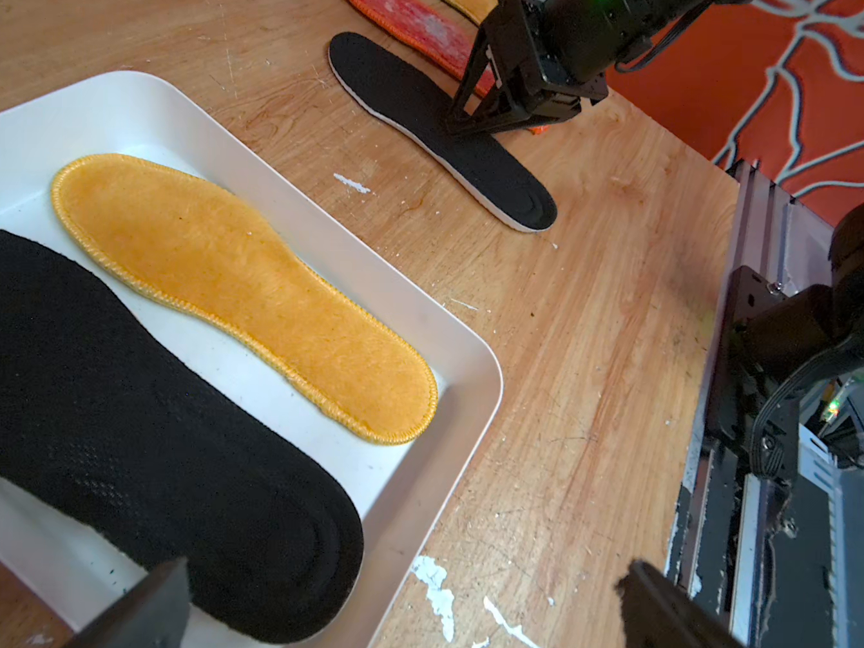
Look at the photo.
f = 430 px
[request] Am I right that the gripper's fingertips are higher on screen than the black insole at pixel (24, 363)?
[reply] No.
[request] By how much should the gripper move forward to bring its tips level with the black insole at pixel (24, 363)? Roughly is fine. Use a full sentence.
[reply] The forward distance from the fingertips along the gripper's axis to the black insole at pixel (24, 363) is 9 centimetres.
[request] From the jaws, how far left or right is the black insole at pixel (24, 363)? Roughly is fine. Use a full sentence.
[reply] The left-right offset of the black insole at pixel (24, 363) with respect to the end effector is 15 centimetres to the left.
